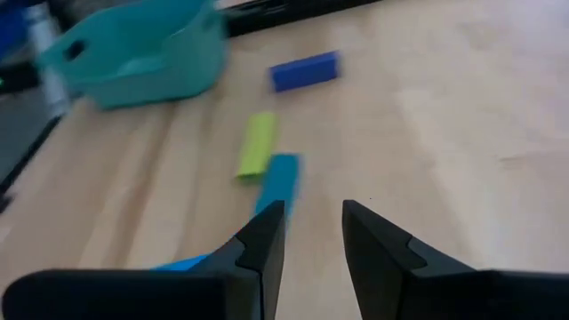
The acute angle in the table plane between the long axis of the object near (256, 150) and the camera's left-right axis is 85 deg.
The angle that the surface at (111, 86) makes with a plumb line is 5 deg.
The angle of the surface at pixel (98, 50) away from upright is 2 deg.
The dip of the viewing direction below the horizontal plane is 46 deg.
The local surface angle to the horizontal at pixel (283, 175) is 4 deg.
